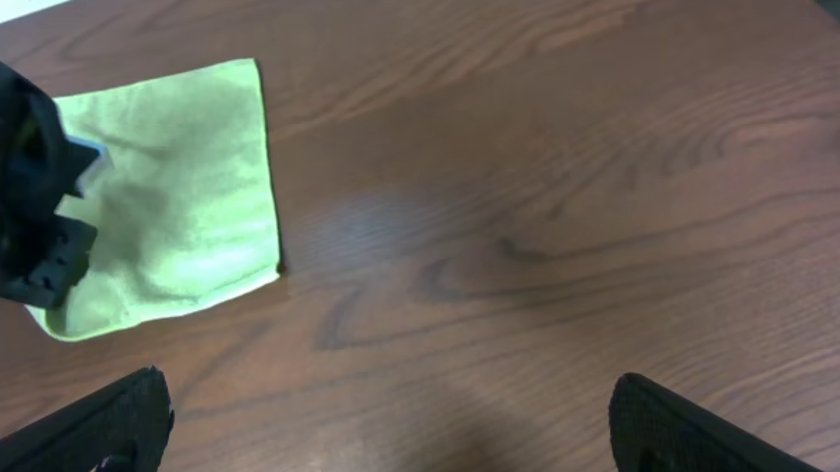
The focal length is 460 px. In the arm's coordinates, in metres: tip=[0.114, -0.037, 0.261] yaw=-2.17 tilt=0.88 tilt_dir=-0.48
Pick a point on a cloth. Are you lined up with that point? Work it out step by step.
Cloth: at (178, 206)
Going straight down, the gripper lands at: (437, 442)
Offset right in the image ~ -0.244 m
Offset up in the image ~ 0.211 m
Image right, in the arm's axes = (cos(yaw), sin(yaw)) = (cos(-2.17), sin(-2.17)) = (-0.564, -0.826)
Image up, in the arm's axes = (-sin(yaw), cos(yaw)) = (0.826, -0.564)
Move = offset right * image right + offset up * image up = -0.244 * (-0.564, -0.826) + 0.211 * (0.826, -0.564) = (0.312, 0.083) m
New position = tip + move = (0.114, -0.037) + (0.312, 0.083) = (0.426, 0.046) m
Distance to move = sqrt(0.312**2 + 0.083**2) = 0.323 m
Lined up (within 0.02 m)? 0.323 >= 0.02, so no
